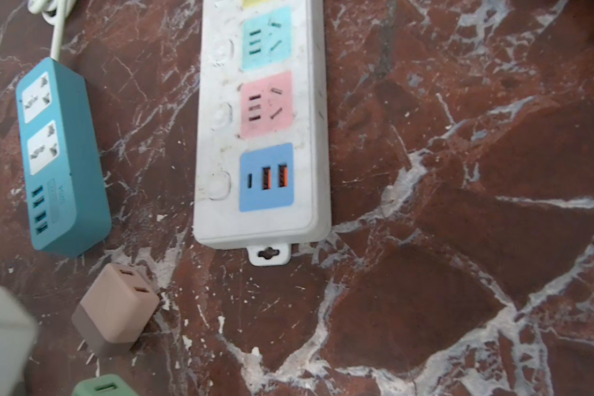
Would a left-to-right scan of this photo reach the teal power strip located at x=63, y=161 before the long white power strip located at x=262, y=67?
Yes.

After a horizontal flip of the picture, which one should I tell a viewer is the rightmost, the long white power strip located at x=262, y=67 or the beige-pink cube plug?
The beige-pink cube plug.

If an object sitting exactly at the photo's centre swapped places with the beige-pink cube plug, which way would that object move, right or left?
Left.

